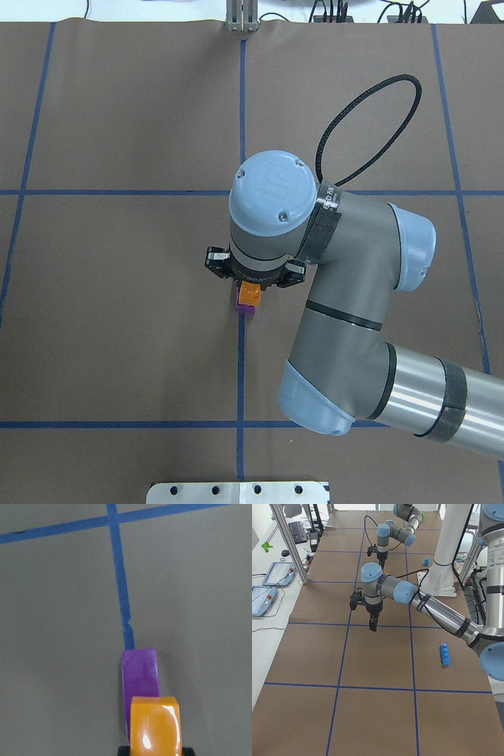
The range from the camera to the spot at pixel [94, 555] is 244 mm.
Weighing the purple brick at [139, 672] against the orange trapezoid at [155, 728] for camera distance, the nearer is the orange trapezoid.
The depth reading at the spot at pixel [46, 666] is 248 mm.
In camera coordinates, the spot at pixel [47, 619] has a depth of 249 mm.
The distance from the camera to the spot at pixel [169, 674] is 234 mm.
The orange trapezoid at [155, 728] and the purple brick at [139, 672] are 65 mm apart.
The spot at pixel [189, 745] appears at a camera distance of 230 mm.
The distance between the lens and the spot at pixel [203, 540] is 232 mm.
